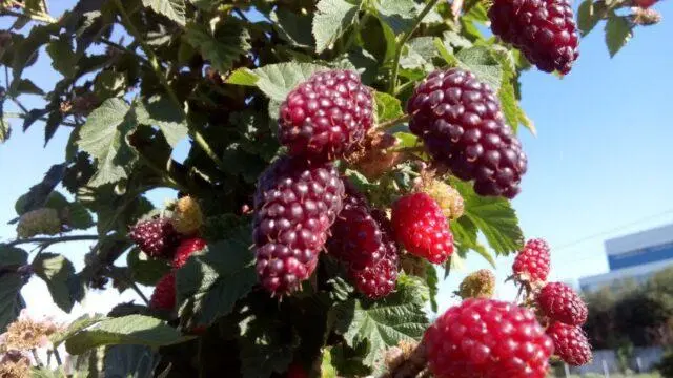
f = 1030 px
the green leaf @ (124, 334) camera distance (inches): 15
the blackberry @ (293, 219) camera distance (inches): 12
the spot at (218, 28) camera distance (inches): 18
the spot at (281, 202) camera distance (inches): 12
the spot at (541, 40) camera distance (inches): 14
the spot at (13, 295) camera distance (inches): 20
